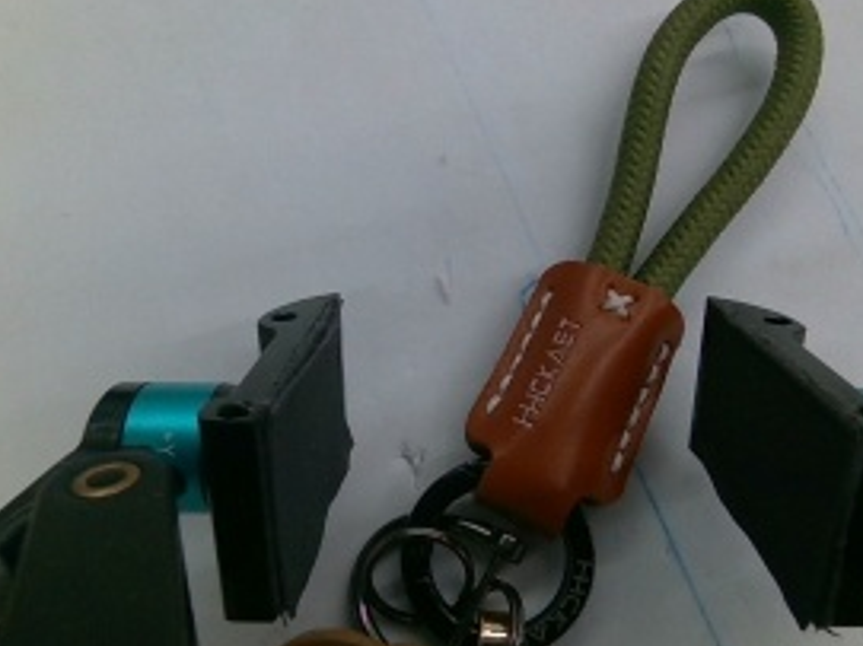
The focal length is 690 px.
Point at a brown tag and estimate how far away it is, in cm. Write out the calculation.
Position in the image: (565, 402)
Opposite edges: (519, 519), (618, 273)
Size in pixels = sqrt((618 - 519)^2 + (519 - 273)^2) = 265 px
Real size: about 3.9 cm
Distance = focal length * real size / size in pixels = 690 * 3.9 / 265 = 10.2 cm
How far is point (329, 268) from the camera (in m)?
0.12
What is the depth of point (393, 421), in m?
0.11
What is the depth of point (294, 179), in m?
0.12
